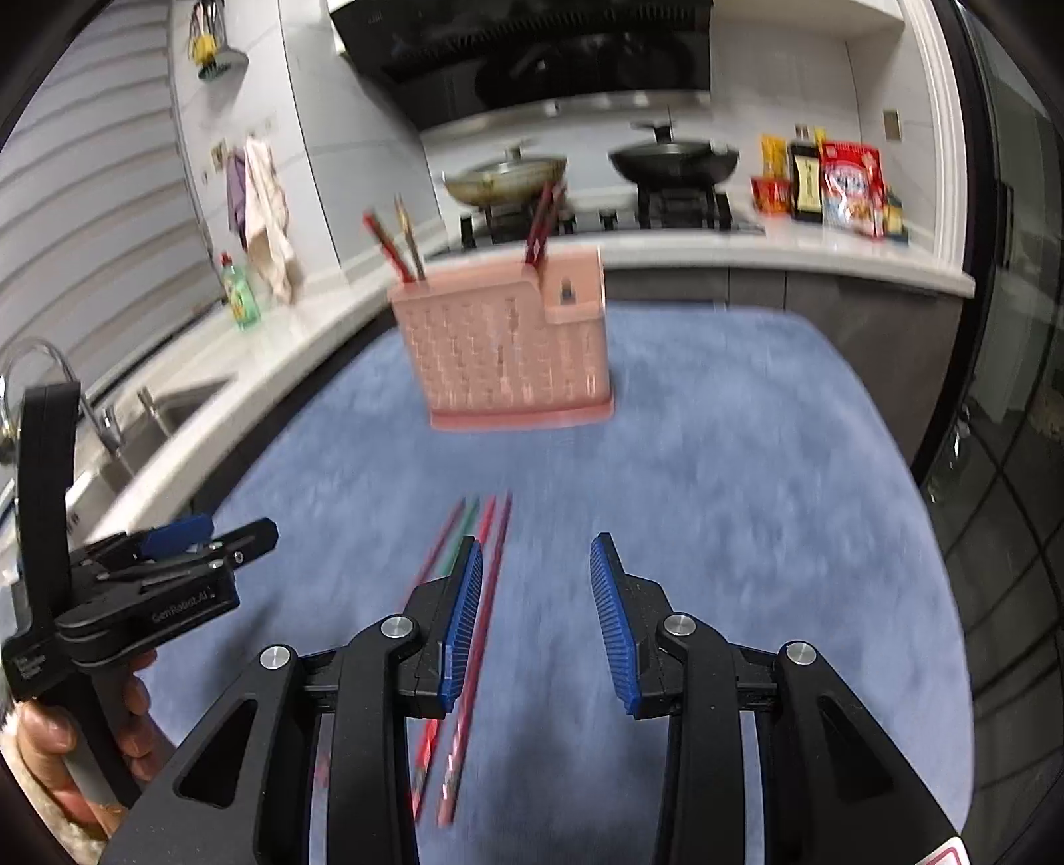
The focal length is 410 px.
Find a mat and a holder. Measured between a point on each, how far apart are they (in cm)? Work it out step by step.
Mat: pixel (732, 500), depth ≈ 27.9 cm
Holder: pixel (509, 346), depth ≈ 34.2 cm
Difference across the image ≈ 20.8 cm
Depth difference = 34.2 - 27.9 = 6.3 cm
Total distance = √(difference across the image² + depth difference²) = √(20.8² + 6.3²) = 21.7 cm
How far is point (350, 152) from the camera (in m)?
0.761
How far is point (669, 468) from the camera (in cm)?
31.5
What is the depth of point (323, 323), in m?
0.649
